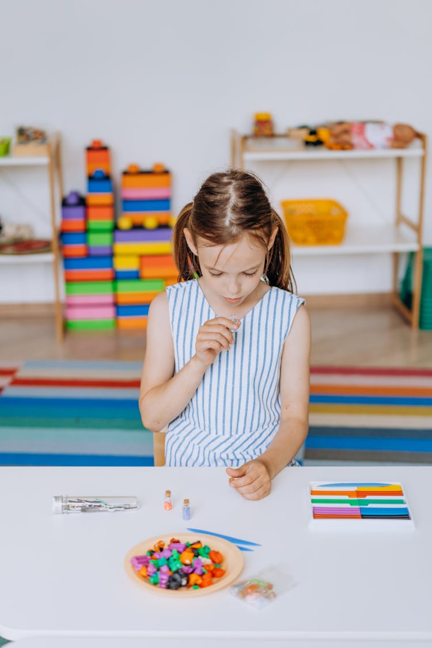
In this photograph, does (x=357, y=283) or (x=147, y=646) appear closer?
(x=147, y=646)

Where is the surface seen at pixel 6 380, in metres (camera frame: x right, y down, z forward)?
(-0.77, 0.21, 3.00)

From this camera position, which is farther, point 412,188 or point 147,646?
point 412,188

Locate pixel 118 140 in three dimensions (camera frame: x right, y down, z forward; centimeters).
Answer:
(-43, -81, 359)

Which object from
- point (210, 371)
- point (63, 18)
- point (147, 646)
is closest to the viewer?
point (147, 646)

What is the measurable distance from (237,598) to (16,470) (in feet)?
1.51

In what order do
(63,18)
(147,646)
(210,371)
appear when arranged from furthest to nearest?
(63,18)
(210,371)
(147,646)

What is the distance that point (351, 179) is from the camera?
3729mm

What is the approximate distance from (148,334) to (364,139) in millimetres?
2178

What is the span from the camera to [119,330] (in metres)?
3.59

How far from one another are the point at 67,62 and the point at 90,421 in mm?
1680

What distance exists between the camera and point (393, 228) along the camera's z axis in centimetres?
370

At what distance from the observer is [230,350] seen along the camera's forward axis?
1452 millimetres

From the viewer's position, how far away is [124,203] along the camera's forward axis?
3.54 metres

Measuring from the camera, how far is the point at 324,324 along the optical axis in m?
3.59

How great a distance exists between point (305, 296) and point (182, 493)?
9.28ft

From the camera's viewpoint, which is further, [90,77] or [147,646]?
[90,77]

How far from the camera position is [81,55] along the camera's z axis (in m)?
3.49

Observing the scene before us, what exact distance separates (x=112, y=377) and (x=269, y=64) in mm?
1556

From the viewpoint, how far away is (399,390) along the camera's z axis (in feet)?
9.49

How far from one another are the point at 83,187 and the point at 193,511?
2758 mm

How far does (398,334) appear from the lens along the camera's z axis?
346 centimetres

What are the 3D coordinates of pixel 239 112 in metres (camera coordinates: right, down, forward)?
(0.10, -0.93, 3.59)
